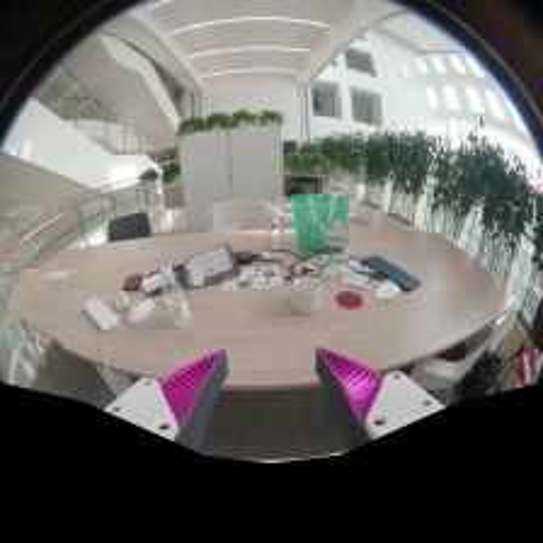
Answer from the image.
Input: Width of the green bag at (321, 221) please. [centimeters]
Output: Approximately 22.8cm
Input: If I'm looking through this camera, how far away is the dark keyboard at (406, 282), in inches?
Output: Approximately 27.5in
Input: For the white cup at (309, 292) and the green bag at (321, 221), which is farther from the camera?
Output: The green bag
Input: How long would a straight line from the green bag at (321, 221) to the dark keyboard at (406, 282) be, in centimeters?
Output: Approximately 44.3cm
